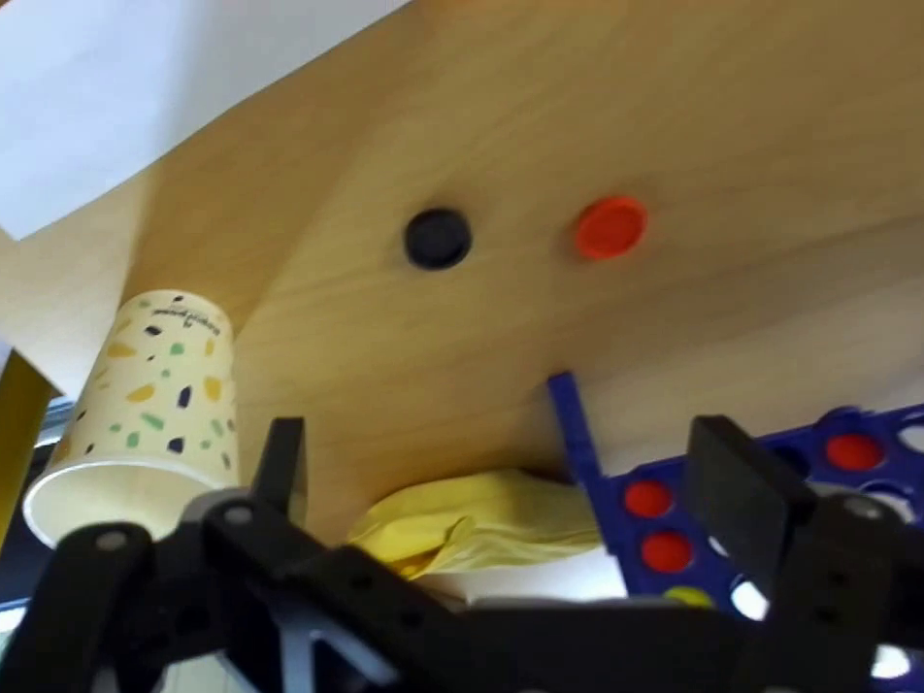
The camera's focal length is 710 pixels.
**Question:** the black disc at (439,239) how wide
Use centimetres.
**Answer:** Around 3.1 centimetres

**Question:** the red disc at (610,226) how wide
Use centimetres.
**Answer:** Around 3.4 centimetres

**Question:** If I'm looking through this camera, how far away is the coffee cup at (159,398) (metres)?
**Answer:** Around 0.296 metres

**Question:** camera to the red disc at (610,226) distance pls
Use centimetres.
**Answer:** Around 32.7 centimetres

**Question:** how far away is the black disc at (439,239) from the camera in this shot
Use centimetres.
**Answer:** Around 32.5 centimetres

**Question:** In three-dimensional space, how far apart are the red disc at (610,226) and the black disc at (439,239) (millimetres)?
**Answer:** Around 79 millimetres

